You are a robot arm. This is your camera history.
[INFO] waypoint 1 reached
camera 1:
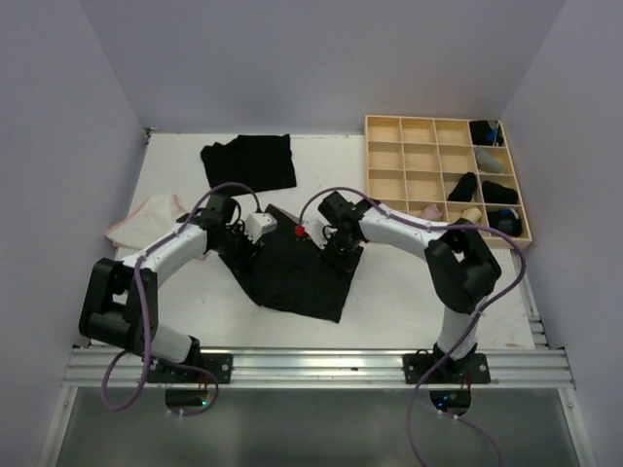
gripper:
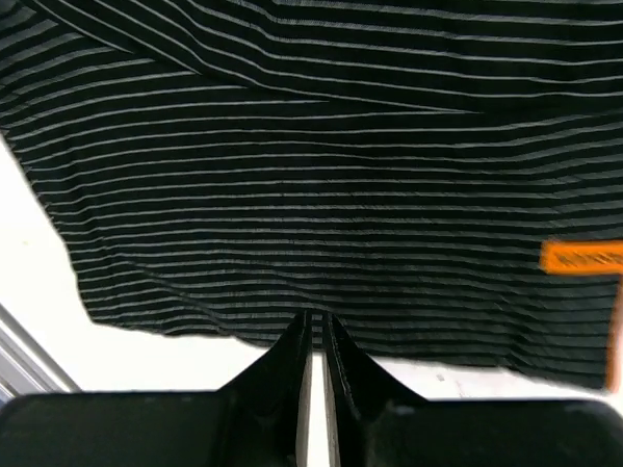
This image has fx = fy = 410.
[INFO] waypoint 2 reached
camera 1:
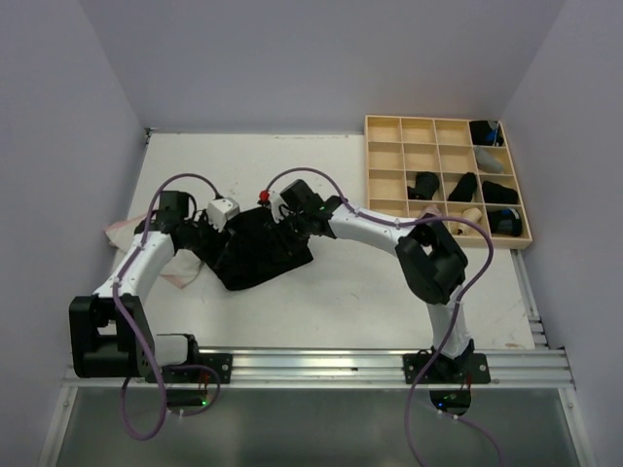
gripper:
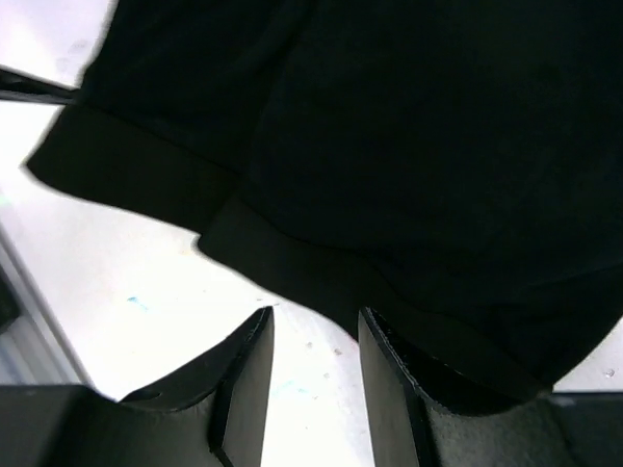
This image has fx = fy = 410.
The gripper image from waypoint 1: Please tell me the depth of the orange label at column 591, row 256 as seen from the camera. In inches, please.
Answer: 5.2 inches
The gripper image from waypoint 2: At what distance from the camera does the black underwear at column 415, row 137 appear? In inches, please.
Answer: 6.8 inches
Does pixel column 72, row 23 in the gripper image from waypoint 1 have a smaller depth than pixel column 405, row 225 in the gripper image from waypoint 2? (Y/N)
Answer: Y
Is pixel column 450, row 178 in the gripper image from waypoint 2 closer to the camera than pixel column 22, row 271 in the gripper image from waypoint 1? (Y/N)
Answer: Y
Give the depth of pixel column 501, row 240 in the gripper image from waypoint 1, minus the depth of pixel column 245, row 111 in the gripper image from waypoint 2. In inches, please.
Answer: -2.3 inches
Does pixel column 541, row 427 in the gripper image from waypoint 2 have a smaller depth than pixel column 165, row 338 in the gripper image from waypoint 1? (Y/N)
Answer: Y
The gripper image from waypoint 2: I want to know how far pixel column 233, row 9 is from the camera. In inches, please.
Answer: 7.3 inches
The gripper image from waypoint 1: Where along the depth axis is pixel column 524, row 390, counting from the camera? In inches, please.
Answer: 6.9 inches
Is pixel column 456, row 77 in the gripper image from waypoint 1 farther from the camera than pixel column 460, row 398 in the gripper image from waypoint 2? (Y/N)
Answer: Y
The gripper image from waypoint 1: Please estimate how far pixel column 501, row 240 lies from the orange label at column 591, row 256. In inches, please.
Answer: 1.1 inches
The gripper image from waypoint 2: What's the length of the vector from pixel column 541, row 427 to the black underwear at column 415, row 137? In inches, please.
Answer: 6.0 inches
